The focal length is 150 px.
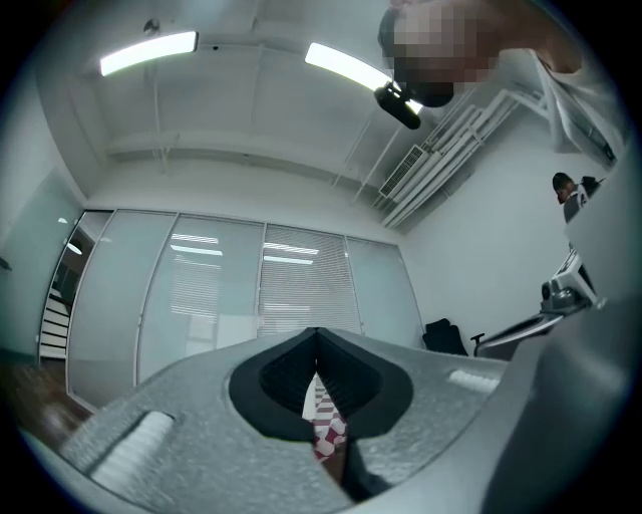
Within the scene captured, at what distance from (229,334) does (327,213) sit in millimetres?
1985

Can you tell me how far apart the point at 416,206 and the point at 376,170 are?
3.184 feet

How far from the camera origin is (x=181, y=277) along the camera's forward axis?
44.51 inches

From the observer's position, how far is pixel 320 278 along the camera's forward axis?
5.559 ft

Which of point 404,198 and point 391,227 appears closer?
point 404,198

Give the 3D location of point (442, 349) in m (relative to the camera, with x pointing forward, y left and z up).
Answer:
(1.538, -1.673, -1.292)

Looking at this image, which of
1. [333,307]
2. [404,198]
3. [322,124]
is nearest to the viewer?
[333,307]

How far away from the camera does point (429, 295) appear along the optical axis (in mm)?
2014

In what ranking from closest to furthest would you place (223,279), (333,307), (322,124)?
(223,279) → (333,307) → (322,124)

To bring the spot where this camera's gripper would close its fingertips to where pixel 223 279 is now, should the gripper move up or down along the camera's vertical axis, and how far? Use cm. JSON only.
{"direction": "down", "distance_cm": 17.6}

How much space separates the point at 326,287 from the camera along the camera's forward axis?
1.66 meters

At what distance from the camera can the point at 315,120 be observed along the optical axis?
1.71 m

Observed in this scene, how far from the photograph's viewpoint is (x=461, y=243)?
1.71m

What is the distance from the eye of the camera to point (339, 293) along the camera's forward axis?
1680 millimetres

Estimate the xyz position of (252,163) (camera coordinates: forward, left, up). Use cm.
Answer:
(220.6, 115.7, 157.1)

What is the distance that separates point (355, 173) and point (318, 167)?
0.63 meters

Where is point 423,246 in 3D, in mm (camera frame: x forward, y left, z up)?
(2319, -1781, 160)

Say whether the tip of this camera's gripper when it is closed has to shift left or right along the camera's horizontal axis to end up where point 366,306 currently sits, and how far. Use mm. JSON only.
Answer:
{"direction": "right", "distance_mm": 541}

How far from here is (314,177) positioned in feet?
8.59

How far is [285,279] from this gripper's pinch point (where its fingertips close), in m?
1.49

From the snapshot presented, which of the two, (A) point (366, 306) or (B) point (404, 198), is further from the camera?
(B) point (404, 198)

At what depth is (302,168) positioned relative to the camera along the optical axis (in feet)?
7.99

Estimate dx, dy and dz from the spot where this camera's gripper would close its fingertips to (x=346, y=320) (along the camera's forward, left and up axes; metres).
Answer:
(1.435, -0.271, -0.649)

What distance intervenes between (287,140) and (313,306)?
92.00 inches

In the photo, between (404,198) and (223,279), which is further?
(404,198)

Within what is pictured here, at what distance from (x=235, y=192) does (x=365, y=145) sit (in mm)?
2110

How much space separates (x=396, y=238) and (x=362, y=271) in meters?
1.23
